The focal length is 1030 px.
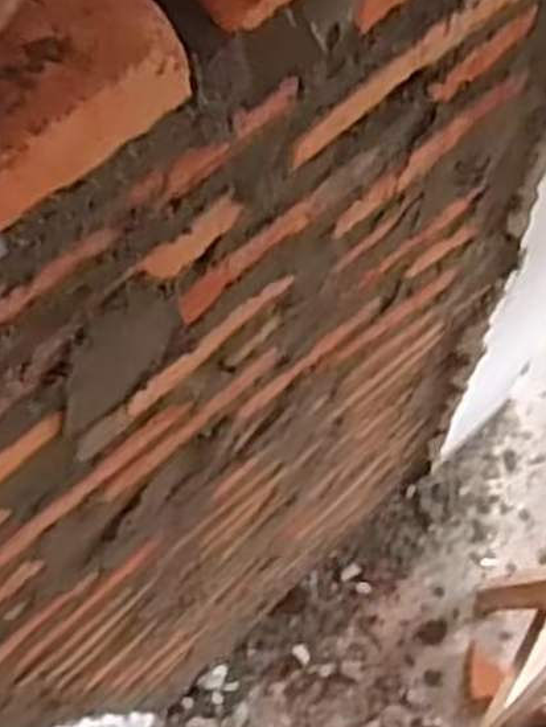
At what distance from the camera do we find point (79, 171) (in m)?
0.415

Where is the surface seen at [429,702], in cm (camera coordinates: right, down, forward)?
(30.3, 65.2, 202.2)

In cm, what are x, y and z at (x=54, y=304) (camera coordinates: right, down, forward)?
(-10.2, -2.8, 49.2)

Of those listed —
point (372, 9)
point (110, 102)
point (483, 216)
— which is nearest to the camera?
point (110, 102)

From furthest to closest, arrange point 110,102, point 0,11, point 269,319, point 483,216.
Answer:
point 483,216, point 269,319, point 110,102, point 0,11

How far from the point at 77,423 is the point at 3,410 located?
7.9 cm

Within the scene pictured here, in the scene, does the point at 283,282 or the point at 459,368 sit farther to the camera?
the point at 459,368

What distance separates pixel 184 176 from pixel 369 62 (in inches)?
4.78

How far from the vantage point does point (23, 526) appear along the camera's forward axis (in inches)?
27.57

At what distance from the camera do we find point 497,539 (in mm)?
2096

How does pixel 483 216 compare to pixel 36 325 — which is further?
pixel 483 216

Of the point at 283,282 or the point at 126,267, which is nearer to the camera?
the point at 126,267

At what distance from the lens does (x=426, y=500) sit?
212.8cm

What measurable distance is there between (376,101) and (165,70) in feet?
0.644

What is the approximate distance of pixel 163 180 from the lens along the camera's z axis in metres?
0.466

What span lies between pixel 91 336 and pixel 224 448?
15.08 inches

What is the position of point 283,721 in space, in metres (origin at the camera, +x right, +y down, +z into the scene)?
(0.023, 0.680, 2.021)

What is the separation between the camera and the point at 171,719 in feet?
6.641

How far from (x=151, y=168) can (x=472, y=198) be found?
0.448 metres

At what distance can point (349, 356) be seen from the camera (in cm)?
97.5

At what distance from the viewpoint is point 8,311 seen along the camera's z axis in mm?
465

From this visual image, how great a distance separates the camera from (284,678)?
2.042 meters

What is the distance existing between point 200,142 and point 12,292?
105 mm
